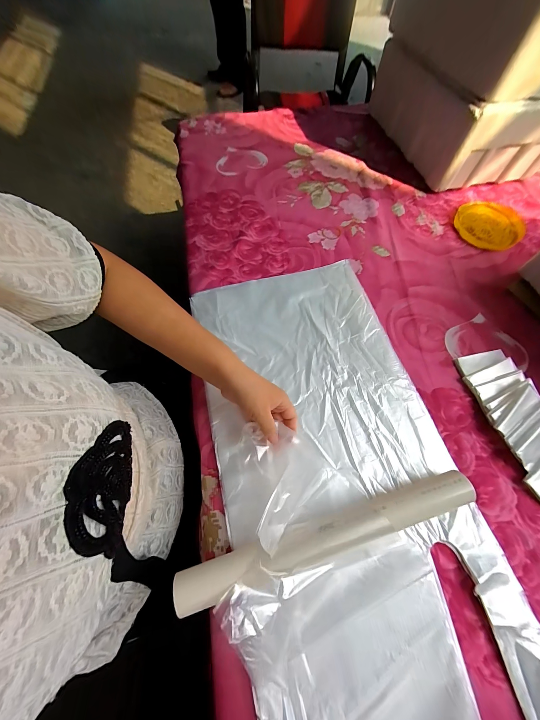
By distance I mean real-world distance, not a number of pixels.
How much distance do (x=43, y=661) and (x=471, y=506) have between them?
43.7 centimetres

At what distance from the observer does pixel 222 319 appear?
46.4 cm

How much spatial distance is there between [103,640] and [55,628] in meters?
0.200

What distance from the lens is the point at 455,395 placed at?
0.407m

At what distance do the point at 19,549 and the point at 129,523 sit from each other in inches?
5.29

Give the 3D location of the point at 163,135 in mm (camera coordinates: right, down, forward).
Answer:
(-760, -1600, 1868)

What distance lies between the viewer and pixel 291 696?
266 mm

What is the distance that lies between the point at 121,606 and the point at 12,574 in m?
0.227

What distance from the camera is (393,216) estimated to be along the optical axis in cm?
57.6

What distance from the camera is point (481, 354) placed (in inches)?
16.98

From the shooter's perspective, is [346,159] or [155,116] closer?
[346,159]

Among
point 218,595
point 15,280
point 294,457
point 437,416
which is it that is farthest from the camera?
point 437,416

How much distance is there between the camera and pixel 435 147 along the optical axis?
59.4cm

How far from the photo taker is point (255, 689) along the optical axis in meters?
0.261

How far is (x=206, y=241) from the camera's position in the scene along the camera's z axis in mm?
551

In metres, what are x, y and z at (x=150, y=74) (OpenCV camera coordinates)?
(-0.777, -1.849, 1.691)

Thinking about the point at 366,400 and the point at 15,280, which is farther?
the point at 366,400

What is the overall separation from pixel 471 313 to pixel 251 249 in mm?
429

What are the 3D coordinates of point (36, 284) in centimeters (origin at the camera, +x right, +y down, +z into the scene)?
(-18.6, -6.1, 20.8)

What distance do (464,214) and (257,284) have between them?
0.479m

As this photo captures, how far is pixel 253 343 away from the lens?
0.444 m

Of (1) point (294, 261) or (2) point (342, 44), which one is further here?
(2) point (342, 44)

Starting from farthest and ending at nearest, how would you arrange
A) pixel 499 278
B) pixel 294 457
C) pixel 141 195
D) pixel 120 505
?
pixel 141 195, pixel 499 278, pixel 294 457, pixel 120 505
